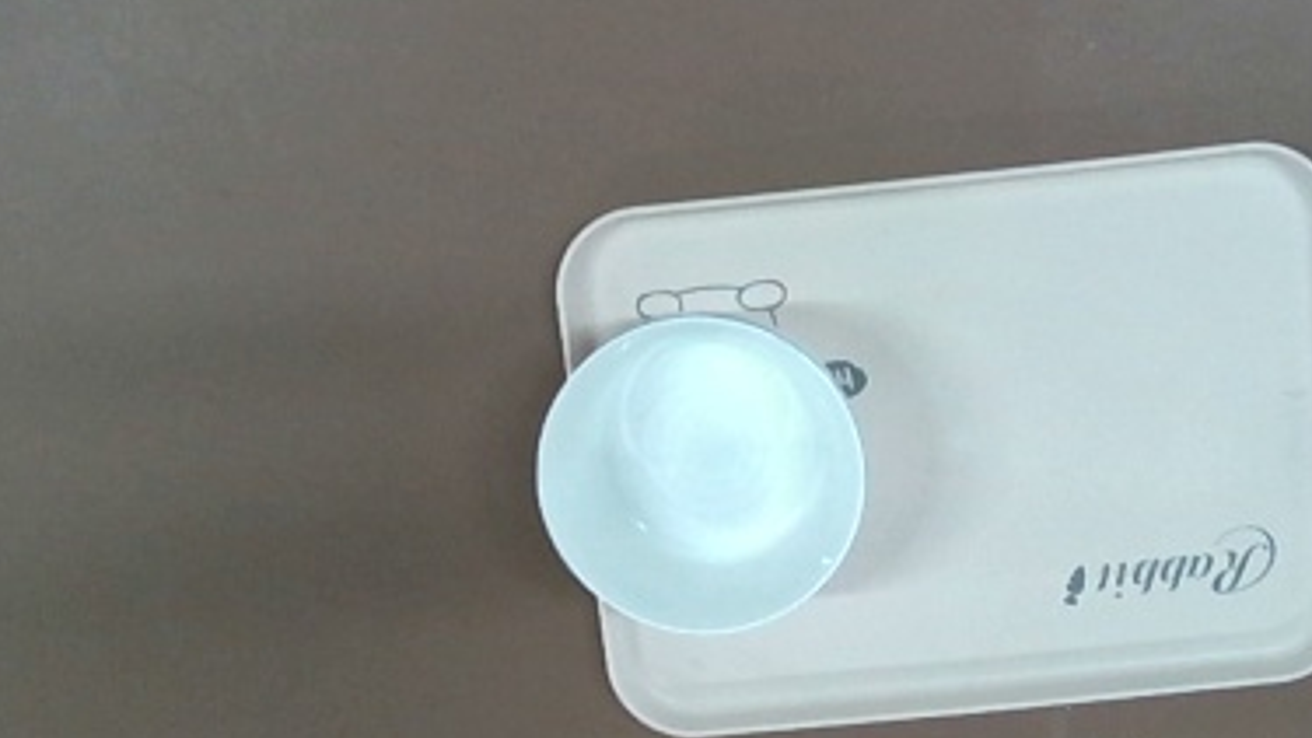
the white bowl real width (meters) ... 0.118
